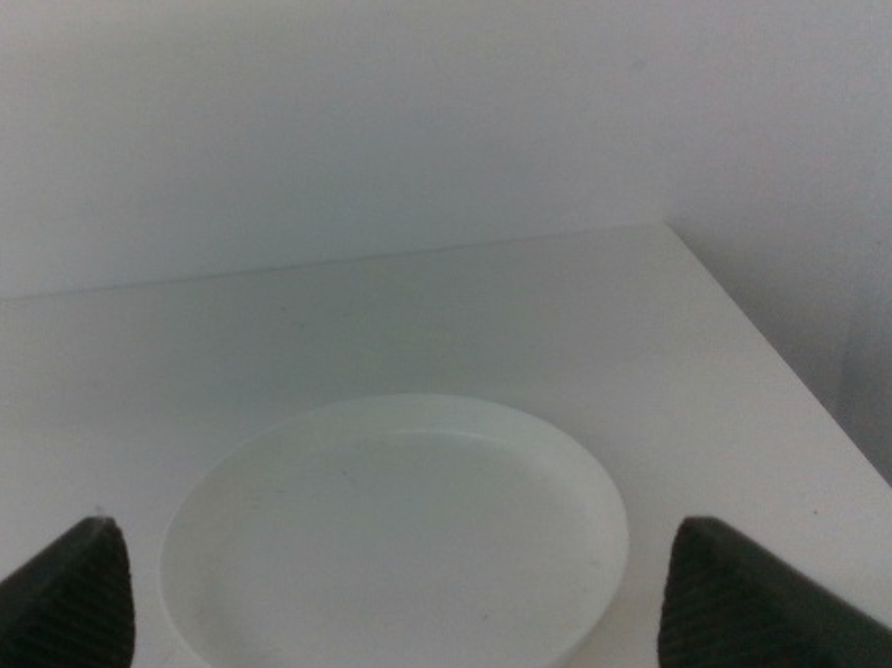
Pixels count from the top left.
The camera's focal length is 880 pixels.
tool tip to the white bowl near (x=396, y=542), distance please
Tell me briefly.
The gap is 253 millimeters.
